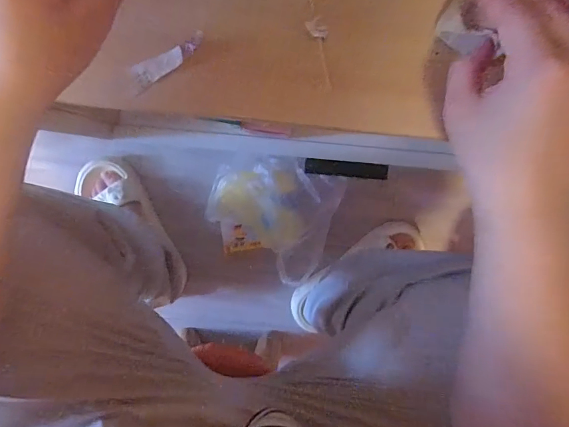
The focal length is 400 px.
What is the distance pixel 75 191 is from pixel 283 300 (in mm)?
415

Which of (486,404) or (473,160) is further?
(486,404)

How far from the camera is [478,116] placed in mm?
244

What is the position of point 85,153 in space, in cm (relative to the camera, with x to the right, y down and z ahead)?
(-35.4, -10.6, 70.9)

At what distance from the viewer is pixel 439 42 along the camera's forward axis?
0.291 m

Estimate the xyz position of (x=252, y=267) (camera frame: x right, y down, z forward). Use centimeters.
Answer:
(-6.0, 10.3, 76.6)

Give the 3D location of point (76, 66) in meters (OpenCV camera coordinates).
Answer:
(-0.114, -0.081, 0.219)

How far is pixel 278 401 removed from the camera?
428 millimetres

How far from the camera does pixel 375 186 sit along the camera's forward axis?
0.767 meters

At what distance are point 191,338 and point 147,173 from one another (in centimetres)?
31.8

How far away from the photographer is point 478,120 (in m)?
0.244

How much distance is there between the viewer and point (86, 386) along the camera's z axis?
372 millimetres

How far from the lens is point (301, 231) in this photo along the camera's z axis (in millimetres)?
702

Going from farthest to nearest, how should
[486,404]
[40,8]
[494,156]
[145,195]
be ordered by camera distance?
1. [145,195]
2. [486,404]
3. [494,156]
4. [40,8]

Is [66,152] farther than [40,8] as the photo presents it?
Yes

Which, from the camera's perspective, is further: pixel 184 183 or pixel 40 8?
pixel 184 183

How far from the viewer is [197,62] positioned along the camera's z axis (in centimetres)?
28.3

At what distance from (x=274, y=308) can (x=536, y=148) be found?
0.589 metres

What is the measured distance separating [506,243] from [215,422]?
313mm

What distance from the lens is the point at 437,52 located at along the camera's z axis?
11.49 inches

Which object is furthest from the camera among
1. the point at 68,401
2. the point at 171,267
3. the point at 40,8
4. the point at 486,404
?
the point at 171,267

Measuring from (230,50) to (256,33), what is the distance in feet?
0.072

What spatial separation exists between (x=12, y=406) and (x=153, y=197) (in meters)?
0.445
